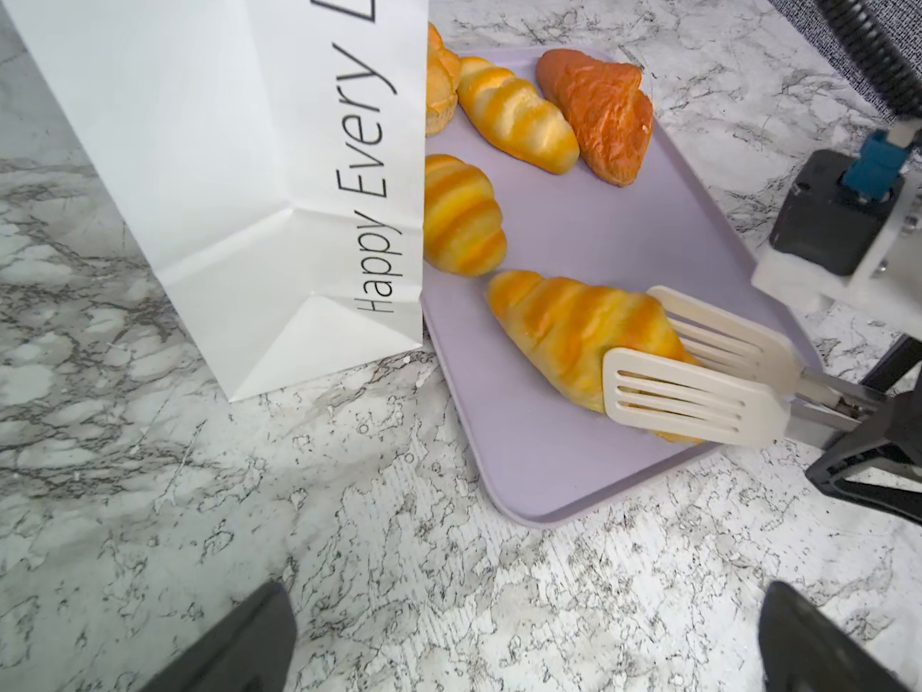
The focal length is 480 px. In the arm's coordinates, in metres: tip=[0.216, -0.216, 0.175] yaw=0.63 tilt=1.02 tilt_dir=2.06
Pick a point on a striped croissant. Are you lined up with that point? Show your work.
Striped croissant: at (573, 335)
Where the gripper would land, going straight down: (443, 632)
Gap right in the image ≈ 0.054 m
Gap up in the image ≈ 0.127 m
Image right, in the arm's axes = (cos(yaw), sin(yaw)) = (cos(0.63), sin(0.63)) = (0.808, 0.589)
Image up, in the arm's axes = (-sin(yaw), cos(yaw)) = (-0.589, 0.808)
Move = gap right × image right + gap up × image up = 0.054 × (0.808, 0.589) + 0.127 × (-0.589, 0.808) = (-0.031, 0.134) m
Goal = tip + move = (0.216, -0.216) + (-0.031, 0.134) = (0.185, -0.082) m
Length of the move = √((-0.031)² + 0.134²) = 0.138 m
Lined up (within 0.02 m)? 0.138 ≥ 0.02, so no
